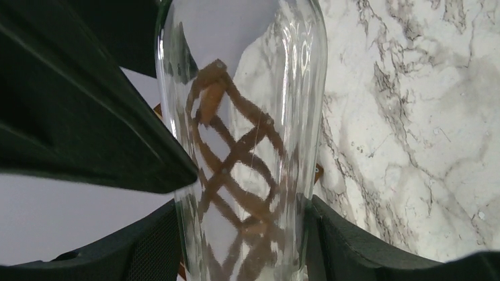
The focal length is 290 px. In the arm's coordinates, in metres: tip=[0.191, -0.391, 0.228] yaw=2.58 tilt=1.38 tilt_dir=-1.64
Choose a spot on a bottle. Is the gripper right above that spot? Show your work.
Bottle: pixel (241, 48)
Spot straight below the gripper: (494, 205)
Error right in the picture ≈ 0.074 m (as if seen from straight overhead; perspective puts the point's pixel left of the landing spot)
Error up in the picture ≈ 0.037 m
Picture right, in the arm's axes = (cos(yaw), sin(yaw)) = (cos(2.58), sin(2.58)) = (-0.846, 0.533)
Picture up, in the arm's axes = (-sin(yaw), cos(yaw)) = (-0.533, -0.846)
Move = error right * picture right + error up * picture up = 0.074 * (-0.846, 0.533) + 0.037 * (-0.533, -0.846) = (-0.082, 0.008) m
Goal = tip + move = (0.191, -0.391) + (-0.082, 0.008) = (0.109, -0.383) m
Length of the move = sqrt((-0.082)^2 + 0.008^2) = 0.082 m
Lined up (within 0.02 m)? 0.082 >= 0.02, so no
